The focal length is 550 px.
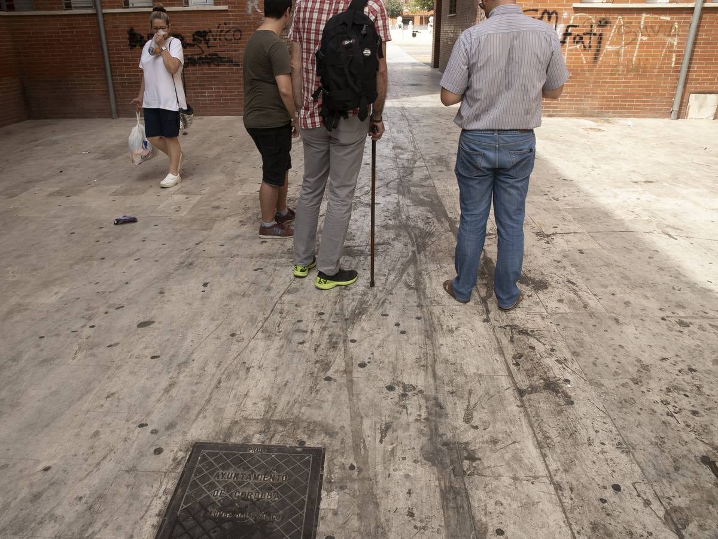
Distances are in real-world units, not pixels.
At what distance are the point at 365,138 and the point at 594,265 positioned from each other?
210cm

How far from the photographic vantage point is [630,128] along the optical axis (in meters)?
9.41

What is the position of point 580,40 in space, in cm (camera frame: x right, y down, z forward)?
(395, -408, 986)

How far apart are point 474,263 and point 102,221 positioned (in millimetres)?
3661

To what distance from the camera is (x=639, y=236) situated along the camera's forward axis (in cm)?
479

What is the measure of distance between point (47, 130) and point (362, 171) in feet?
20.4

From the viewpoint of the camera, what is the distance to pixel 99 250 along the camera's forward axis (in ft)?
15.2

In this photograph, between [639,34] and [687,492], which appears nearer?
[687,492]

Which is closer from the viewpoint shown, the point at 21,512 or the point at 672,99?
the point at 21,512

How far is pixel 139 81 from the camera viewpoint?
405 inches

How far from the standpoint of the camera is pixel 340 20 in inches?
124

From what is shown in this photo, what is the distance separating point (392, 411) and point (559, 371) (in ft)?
3.28

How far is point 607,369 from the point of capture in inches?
120

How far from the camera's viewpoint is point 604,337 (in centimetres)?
335

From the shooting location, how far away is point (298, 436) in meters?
2.56

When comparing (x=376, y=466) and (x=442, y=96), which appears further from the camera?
(x=442, y=96)

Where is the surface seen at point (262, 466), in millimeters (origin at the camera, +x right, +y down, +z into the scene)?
(-422, 860, 2377)

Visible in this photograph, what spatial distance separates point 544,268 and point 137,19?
9.20m

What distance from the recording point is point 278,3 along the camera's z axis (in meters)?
3.87

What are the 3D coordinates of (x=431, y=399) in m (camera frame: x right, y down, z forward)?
(0.37, 0.67, 2.82)

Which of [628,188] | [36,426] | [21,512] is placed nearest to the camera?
[21,512]

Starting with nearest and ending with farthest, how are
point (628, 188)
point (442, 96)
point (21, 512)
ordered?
point (21, 512)
point (442, 96)
point (628, 188)

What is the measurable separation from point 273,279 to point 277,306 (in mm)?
421
